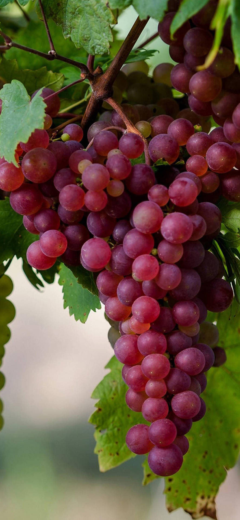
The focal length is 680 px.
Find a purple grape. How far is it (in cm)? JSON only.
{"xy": [165, 460], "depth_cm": 27.9}
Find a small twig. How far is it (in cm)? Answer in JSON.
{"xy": [129, 126], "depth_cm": 29.9}
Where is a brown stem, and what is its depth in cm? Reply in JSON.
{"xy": [111, 74], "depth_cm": 31.2}
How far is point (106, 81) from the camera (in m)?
0.315
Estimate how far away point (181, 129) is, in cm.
29.8
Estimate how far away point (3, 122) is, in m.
0.289
